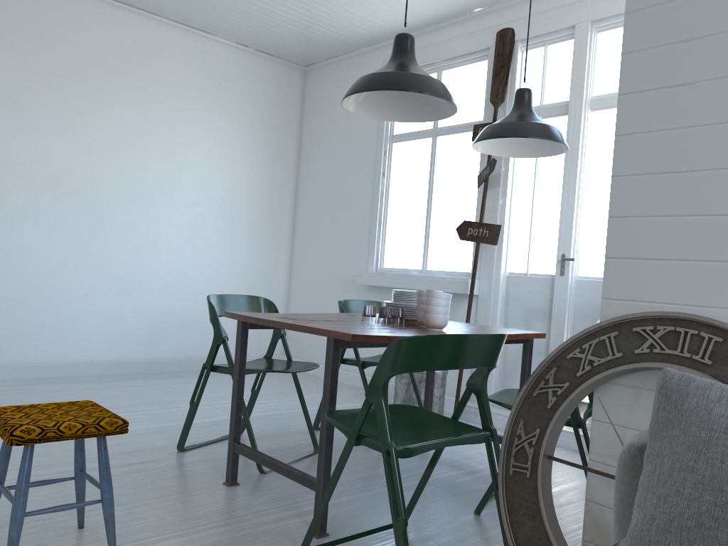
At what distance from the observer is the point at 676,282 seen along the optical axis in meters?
2.11

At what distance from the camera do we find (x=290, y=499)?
3248 mm

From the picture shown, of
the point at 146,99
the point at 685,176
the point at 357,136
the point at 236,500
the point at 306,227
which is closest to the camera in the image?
the point at 685,176

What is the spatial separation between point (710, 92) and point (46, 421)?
101 inches

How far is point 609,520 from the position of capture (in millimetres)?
2237

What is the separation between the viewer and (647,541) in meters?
1.47

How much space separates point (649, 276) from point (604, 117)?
3.12 meters

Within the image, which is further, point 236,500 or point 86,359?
point 86,359

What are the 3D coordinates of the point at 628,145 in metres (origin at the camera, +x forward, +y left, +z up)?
(2.25, -0.95, 0.50)

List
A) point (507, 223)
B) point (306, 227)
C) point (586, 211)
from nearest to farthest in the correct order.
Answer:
point (586, 211) < point (507, 223) < point (306, 227)

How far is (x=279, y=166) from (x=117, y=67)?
2086 mm

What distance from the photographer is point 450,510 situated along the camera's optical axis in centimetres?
326

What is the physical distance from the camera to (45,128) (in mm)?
5813

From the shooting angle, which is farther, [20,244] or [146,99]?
[146,99]

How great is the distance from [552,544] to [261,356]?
5.67m

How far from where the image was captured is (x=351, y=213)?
695 cm

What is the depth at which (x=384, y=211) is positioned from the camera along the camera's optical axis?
662cm

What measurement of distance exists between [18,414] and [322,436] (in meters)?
1.21

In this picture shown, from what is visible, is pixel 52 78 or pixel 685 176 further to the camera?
pixel 52 78

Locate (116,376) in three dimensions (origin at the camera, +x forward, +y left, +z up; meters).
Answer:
(6.25, 2.46, -0.91)

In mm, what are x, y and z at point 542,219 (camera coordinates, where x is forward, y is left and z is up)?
(5248, -1483, 542)

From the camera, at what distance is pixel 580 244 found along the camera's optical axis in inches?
196

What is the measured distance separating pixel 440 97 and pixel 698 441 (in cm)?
229
